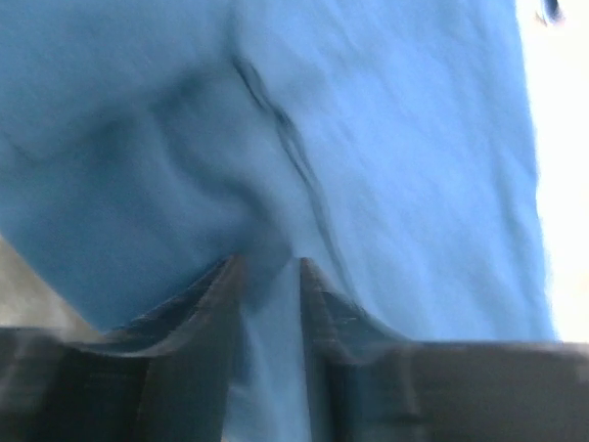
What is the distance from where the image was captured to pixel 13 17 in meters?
0.099

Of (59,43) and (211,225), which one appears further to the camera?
(211,225)

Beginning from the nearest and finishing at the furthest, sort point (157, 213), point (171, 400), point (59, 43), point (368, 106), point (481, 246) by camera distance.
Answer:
point (171, 400), point (59, 43), point (157, 213), point (368, 106), point (481, 246)

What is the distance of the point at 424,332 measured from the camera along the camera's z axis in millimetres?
209

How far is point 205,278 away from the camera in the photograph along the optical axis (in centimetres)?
11.6

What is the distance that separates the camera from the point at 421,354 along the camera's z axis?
0.033m

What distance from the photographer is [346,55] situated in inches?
6.11

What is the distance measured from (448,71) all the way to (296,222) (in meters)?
0.104

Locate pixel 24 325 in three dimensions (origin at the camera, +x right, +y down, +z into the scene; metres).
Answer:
(-0.084, 0.032, 0.121)

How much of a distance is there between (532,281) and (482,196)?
78mm

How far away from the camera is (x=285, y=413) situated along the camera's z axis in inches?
6.81

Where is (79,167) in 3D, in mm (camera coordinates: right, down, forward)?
(-63, -16, 115)

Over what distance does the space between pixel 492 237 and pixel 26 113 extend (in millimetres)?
223

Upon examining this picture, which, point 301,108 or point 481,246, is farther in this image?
point 481,246

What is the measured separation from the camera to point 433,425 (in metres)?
0.030

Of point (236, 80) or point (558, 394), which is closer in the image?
point (558, 394)

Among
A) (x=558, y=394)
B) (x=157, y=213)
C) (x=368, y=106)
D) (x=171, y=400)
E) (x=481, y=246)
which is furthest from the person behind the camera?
(x=481, y=246)

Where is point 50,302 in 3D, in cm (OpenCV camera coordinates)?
(-7.7, 2.6, 12.3)

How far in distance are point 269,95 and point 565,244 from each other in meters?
0.245

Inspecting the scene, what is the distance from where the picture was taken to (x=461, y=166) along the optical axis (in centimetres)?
20.2

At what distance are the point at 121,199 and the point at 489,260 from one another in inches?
7.71

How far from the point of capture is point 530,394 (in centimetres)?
3.1

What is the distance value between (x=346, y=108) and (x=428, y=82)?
4.9 centimetres
